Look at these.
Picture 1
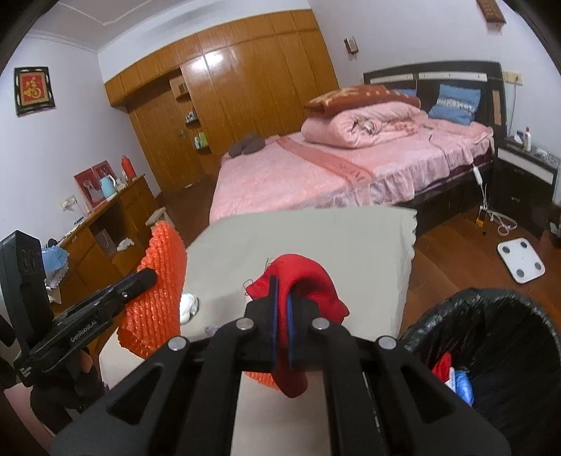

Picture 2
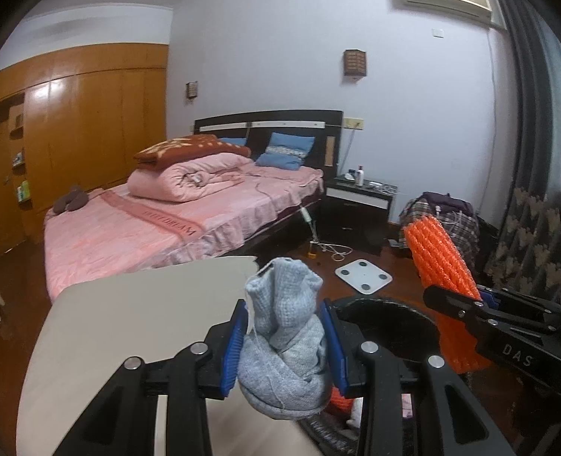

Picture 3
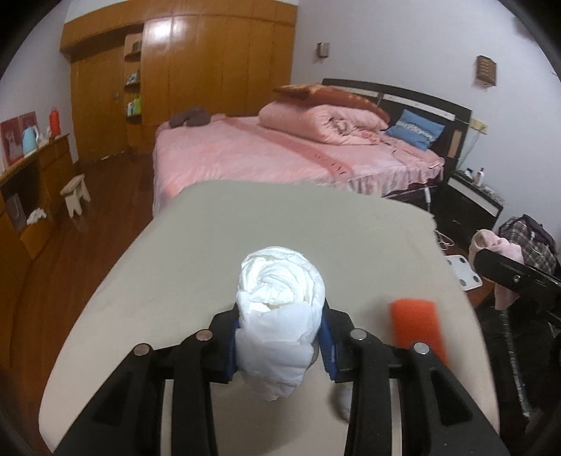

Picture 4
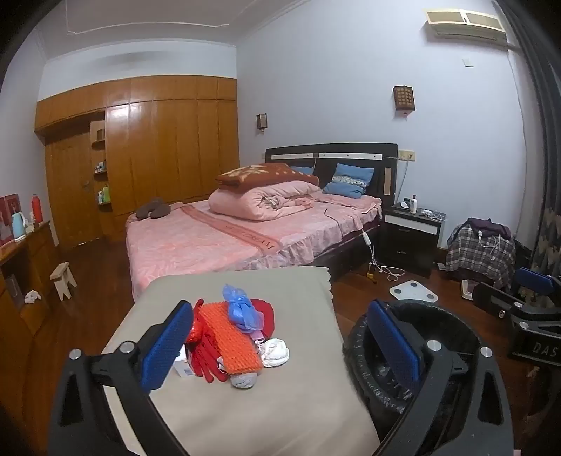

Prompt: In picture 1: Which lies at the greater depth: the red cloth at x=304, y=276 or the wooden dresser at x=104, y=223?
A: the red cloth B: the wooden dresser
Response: B

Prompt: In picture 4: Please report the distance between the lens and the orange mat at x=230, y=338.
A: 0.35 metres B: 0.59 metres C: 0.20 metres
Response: A

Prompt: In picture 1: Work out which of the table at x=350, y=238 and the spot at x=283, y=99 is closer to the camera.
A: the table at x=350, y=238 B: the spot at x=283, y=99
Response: A

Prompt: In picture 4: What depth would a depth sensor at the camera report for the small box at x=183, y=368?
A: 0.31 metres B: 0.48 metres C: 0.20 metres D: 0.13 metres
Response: A

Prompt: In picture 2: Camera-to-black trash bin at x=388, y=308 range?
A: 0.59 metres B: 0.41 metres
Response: B

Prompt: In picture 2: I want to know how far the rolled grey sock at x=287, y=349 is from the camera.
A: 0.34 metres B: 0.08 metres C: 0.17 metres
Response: B

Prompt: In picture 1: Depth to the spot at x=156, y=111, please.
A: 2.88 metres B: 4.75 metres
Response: A

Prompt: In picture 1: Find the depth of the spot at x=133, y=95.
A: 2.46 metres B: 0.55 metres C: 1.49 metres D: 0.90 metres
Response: A

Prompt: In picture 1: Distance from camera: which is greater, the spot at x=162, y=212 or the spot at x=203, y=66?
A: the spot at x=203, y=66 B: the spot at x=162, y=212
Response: A

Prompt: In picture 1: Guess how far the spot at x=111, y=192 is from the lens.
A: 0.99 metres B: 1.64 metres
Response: B

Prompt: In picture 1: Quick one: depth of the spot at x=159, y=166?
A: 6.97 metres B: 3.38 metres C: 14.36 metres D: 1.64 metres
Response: B

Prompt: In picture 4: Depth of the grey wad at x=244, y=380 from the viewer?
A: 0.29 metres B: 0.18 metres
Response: A

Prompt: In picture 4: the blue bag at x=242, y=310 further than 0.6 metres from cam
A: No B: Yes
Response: A

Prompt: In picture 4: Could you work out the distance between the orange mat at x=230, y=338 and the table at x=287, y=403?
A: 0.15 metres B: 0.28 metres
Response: A

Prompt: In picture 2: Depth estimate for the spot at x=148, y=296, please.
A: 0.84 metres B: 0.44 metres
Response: B

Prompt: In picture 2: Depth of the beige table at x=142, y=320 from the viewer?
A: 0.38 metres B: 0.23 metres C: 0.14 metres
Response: A

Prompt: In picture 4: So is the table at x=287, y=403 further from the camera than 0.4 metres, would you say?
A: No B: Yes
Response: A

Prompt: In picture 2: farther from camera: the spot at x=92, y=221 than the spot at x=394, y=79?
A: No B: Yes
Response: A

